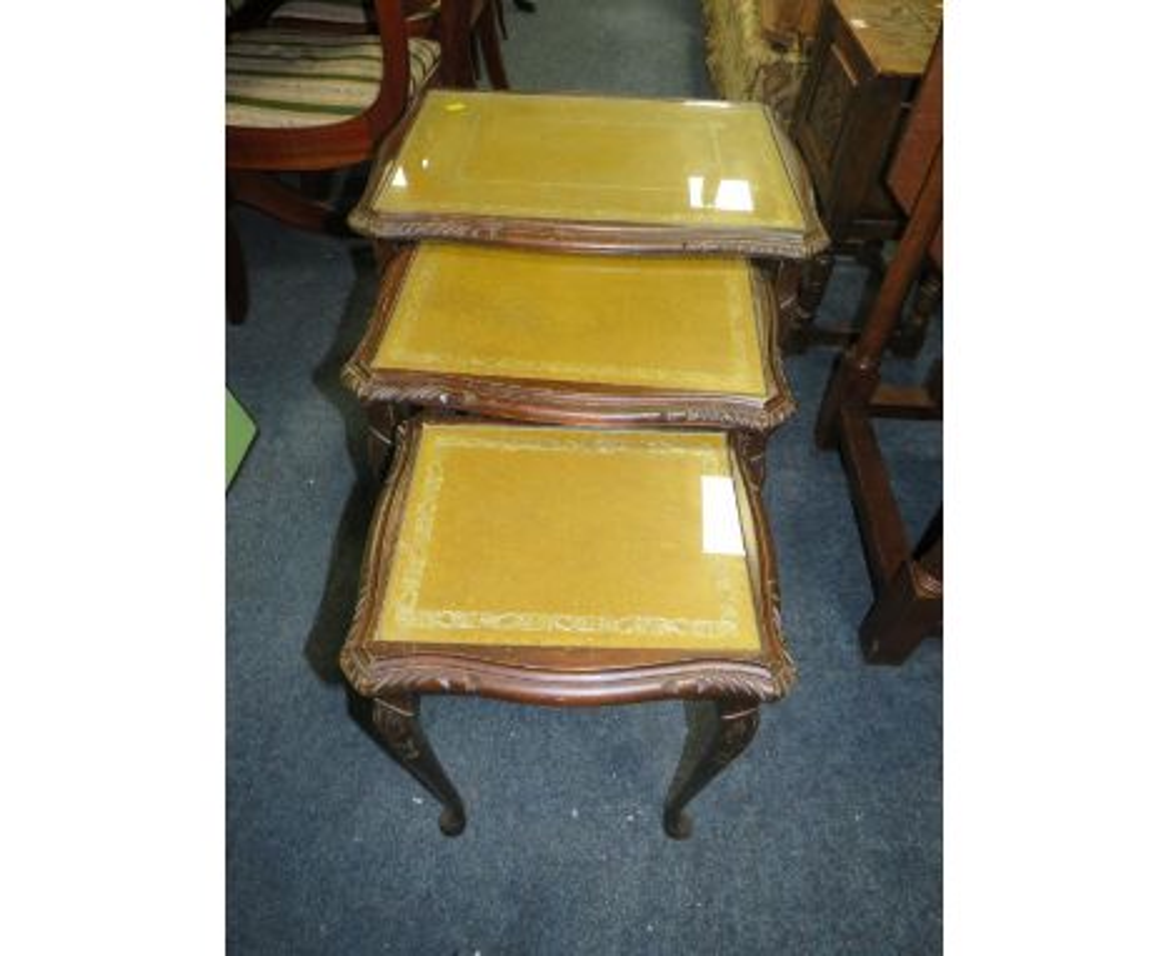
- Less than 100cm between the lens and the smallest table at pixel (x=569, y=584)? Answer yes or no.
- yes
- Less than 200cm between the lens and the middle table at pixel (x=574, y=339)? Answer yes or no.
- yes
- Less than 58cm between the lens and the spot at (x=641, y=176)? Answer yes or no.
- no
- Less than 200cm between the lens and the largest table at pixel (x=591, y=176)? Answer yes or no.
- yes
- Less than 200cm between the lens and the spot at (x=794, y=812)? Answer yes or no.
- yes
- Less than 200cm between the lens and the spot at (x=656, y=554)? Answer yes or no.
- yes
